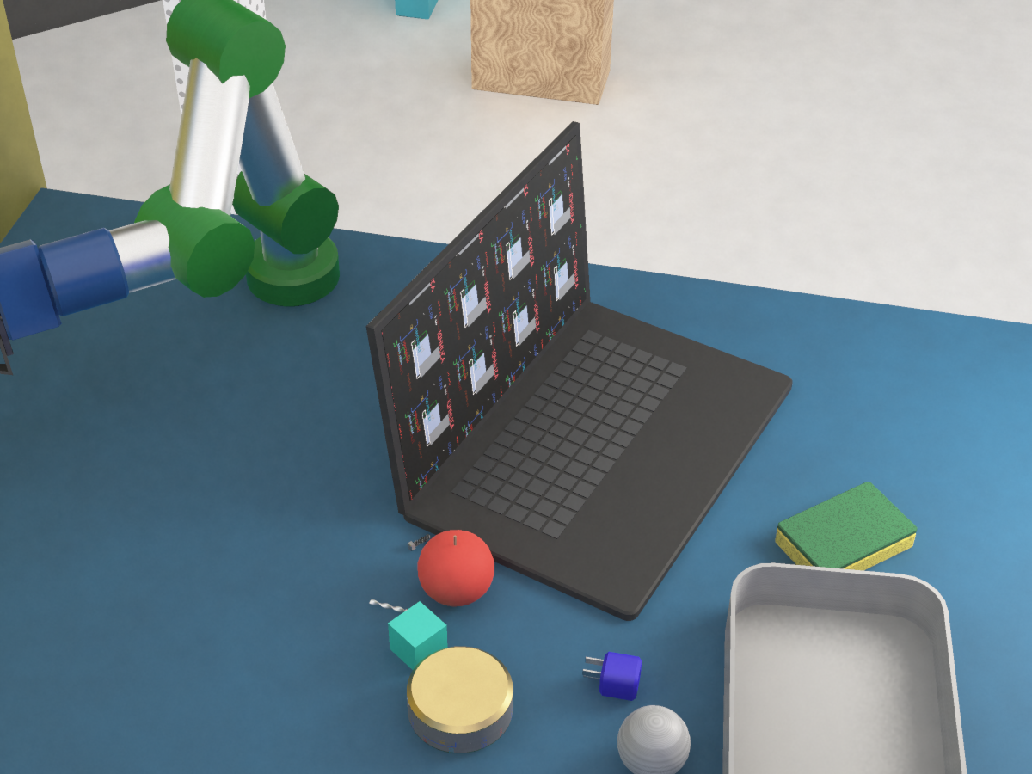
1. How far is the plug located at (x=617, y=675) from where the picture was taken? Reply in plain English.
The estimated depth of the plug located at (x=617, y=675) from the camera is 129 cm.
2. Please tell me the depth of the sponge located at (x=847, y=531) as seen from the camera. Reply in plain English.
From the lens, the sponge located at (x=847, y=531) is about 141 cm away.
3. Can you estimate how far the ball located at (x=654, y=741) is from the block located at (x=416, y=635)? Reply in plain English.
The distance of the block located at (x=416, y=635) from the ball located at (x=654, y=741) is about 22 cm.
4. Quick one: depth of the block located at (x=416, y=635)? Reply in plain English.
The block located at (x=416, y=635) is at a depth of 131 cm.
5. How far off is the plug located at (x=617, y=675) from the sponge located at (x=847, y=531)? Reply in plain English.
Taking depth into account, the sponge located at (x=847, y=531) and the plug located at (x=617, y=675) are 27 cm apart.
